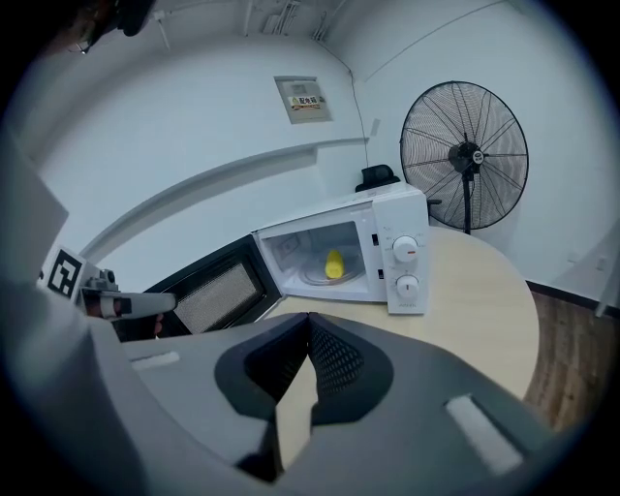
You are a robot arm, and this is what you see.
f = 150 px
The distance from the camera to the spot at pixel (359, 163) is 1359 mm.
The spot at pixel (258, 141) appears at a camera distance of 946 mm.
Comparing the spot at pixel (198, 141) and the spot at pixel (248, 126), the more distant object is the spot at pixel (248, 126).
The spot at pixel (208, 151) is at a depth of 824 mm.
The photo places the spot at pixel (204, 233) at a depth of 1031 mm.
